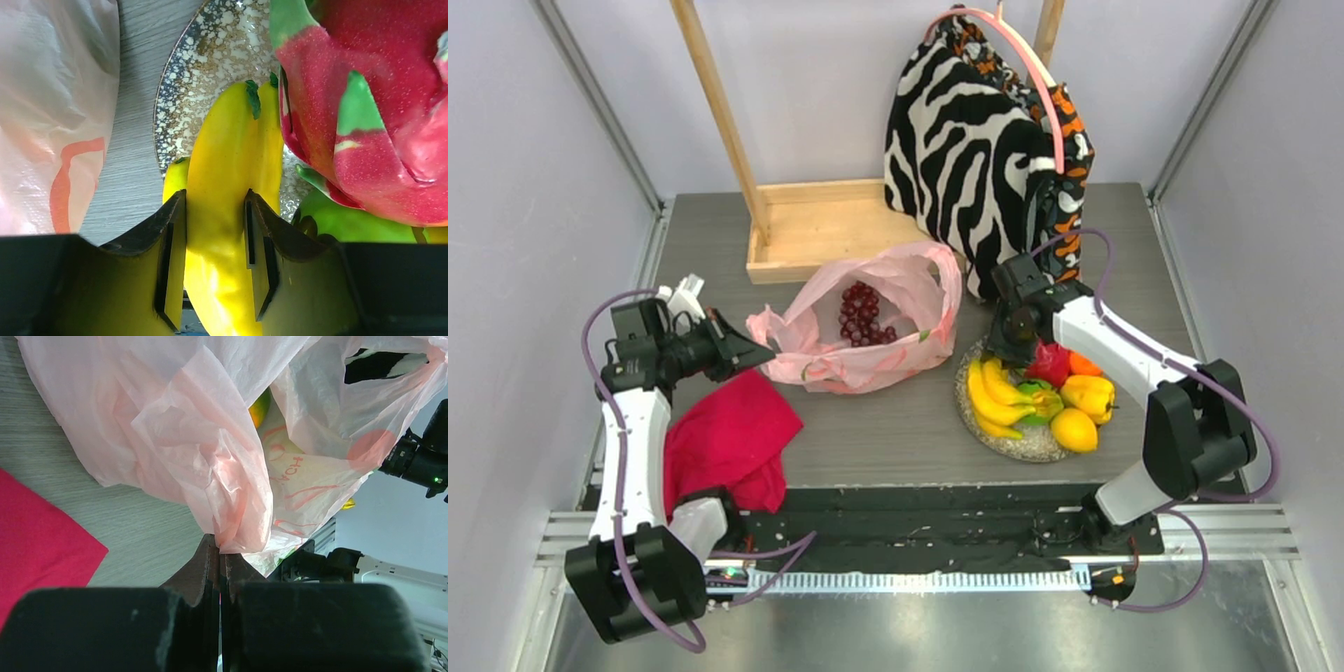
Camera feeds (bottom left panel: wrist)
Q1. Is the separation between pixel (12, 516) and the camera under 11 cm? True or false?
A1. False

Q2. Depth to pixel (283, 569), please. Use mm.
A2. Around 632 mm.

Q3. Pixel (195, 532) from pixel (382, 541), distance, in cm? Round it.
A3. They're about 71 cm apart.

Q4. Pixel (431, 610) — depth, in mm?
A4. Somewhere near 785 mm.

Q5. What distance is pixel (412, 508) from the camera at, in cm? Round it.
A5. Roughly 78 cm.

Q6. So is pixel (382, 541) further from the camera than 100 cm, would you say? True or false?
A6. False

